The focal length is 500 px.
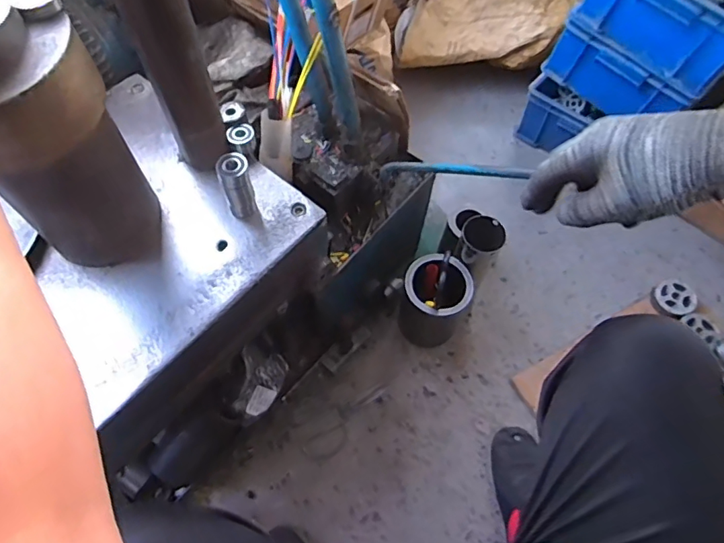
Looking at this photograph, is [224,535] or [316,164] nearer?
[224,535]

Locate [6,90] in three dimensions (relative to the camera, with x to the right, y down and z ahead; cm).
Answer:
(-26.4, -13.4, 36.3)

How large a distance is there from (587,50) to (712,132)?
824 millimetres

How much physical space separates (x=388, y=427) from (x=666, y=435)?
1.706ft

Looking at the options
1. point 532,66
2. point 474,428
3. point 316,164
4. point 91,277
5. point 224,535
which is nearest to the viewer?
point 224,535

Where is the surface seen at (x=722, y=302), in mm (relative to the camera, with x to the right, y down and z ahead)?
(776, 67, 1103)

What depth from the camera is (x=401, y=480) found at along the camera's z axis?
905 millimetres

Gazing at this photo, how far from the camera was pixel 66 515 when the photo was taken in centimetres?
23.0

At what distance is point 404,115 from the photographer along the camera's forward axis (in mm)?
815

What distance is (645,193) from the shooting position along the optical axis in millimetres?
349

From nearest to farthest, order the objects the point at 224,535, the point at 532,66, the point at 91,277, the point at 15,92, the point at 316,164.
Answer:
the point at 15,92
the point at 224,535
the point at 91,277
the point at 316,164
the point at 532,66

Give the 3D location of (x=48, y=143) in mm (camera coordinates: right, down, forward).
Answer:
(-256, -105, 401)

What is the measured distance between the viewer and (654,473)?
0.505 m

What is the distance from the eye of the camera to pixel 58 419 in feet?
0.828

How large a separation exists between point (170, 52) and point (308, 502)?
2.432ft

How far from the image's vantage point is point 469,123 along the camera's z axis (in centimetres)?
133.3

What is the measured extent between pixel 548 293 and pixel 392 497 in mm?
533

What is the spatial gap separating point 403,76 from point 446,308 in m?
0.725

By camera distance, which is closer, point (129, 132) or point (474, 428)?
point (129, 132)

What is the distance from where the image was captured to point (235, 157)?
1.846ft

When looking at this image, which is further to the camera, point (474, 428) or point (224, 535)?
point (474, 428)

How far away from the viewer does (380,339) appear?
100.6 centimetres
